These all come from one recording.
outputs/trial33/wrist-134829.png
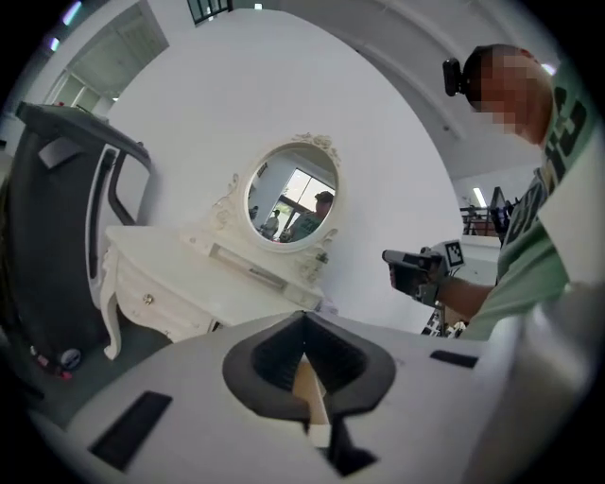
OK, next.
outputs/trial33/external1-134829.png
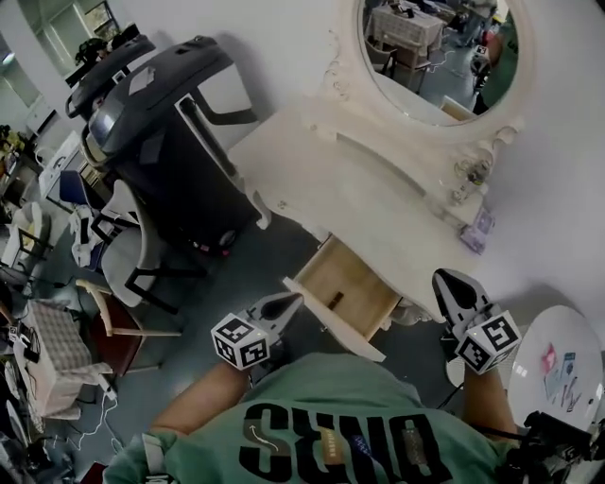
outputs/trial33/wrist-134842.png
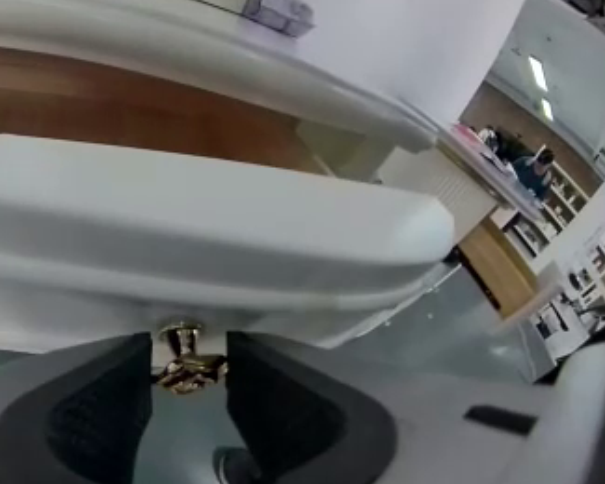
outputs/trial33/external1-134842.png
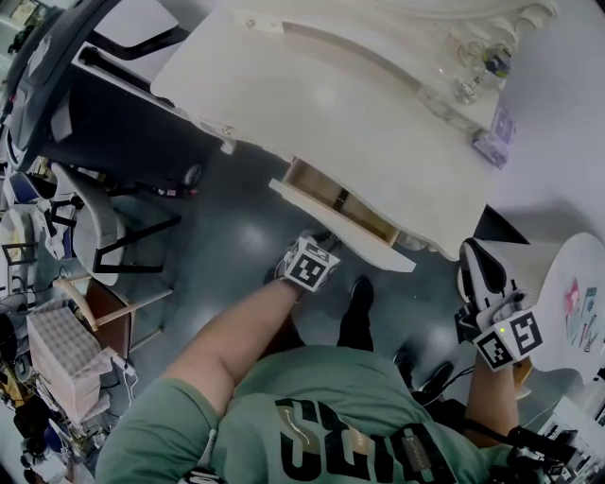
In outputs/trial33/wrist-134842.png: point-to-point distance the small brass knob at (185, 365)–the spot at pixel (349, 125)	18.6cm.
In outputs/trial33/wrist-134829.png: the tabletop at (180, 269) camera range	38.0cm.
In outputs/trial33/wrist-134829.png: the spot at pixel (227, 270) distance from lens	58.2cm.
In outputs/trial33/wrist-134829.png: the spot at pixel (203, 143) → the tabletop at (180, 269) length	72.1cm.
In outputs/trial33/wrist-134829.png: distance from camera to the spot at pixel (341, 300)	81.1cm.
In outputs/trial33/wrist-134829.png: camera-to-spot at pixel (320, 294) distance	65.0cm.
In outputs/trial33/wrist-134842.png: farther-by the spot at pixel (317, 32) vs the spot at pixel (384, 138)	33.0cm.
